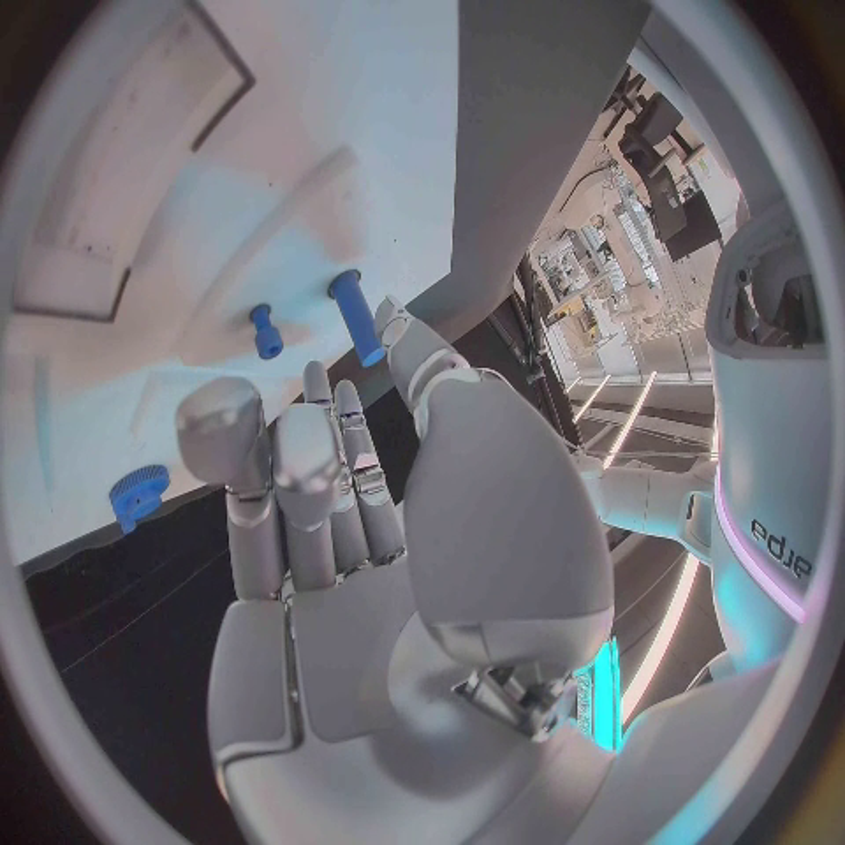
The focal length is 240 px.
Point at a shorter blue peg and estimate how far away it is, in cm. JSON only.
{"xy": [264, 330], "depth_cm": 9.7}
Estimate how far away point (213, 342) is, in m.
0.09
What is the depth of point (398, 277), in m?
0.17
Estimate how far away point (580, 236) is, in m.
2.39
